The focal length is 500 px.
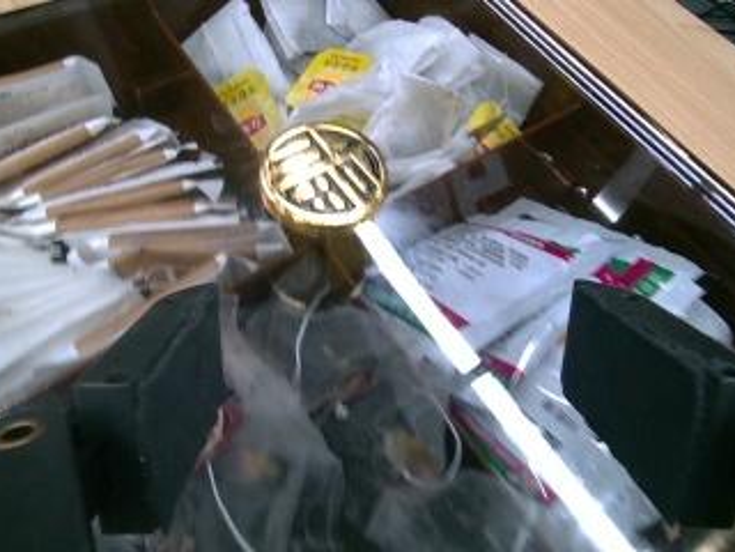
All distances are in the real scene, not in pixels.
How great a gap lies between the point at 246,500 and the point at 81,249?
0.278ft

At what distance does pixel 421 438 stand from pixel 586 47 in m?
0.274

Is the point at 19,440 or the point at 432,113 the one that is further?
the point at 432,113

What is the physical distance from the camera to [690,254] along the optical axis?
0.635ft

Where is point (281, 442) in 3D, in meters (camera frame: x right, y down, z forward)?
(-0.021, 0.041, 0.121)

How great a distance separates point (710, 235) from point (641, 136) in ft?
0.143

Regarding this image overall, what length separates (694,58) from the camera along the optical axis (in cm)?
30.8

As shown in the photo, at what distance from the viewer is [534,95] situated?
213 mm

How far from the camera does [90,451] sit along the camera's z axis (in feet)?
0.199

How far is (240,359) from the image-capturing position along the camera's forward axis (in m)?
0.129

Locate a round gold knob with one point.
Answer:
(325, 180)

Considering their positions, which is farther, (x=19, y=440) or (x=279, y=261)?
(x=279, y=261)

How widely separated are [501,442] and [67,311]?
12.4 cm

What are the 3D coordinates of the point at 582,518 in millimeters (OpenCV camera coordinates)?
(56, 63, 132)

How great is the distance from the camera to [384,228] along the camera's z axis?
173 millimetres

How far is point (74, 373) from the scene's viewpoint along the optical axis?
0.414 feet

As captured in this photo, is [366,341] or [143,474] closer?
[143,474]

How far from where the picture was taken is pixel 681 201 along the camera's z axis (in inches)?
7.34
